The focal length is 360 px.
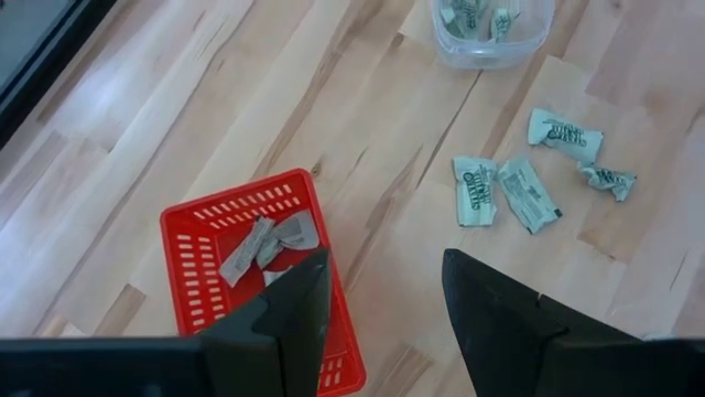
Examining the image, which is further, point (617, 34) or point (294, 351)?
point (617, 34)

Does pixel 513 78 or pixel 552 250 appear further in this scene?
pixel 513 78

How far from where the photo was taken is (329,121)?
321 mm

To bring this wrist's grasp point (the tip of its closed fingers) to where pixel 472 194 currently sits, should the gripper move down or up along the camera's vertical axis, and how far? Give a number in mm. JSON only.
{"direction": "up", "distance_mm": 25}

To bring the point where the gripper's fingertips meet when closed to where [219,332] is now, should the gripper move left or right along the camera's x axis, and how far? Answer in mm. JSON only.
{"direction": "left", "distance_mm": 33}

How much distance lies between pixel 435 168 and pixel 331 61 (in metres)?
0.141

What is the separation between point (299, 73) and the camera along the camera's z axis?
1.094 feet

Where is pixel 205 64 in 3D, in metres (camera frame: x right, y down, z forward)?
(-0.144, -0.132, 0.341)

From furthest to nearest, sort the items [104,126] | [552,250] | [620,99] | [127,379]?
1. [104,126]
2. [620,99]
3. [552,250]
4. [127,379]

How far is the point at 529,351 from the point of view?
0.206 feet

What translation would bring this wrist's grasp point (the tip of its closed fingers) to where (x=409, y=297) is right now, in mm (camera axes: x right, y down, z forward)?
(33, 57, 177)

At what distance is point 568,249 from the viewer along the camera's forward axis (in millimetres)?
285

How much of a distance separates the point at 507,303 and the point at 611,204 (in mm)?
285

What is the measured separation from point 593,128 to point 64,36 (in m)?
0.496

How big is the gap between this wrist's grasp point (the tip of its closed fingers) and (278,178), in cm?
16.2

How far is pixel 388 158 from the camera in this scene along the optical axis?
31.1 centimetres

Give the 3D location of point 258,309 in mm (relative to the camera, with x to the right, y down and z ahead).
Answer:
(-18, 20, 68)

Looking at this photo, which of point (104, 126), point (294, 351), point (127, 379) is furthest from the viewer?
point (104, 126)

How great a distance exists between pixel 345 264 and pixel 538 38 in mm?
237

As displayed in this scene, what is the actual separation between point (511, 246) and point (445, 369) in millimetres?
111

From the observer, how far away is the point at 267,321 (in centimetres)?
6.3

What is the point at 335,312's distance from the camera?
283 mm

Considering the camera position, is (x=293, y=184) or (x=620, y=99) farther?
(x=620, y=99)

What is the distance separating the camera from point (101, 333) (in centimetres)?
29.6

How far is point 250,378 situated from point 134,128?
35.7 centimetres

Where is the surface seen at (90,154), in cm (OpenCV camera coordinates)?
(-24.7, -4.4, 33.0)

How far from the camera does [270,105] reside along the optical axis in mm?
329
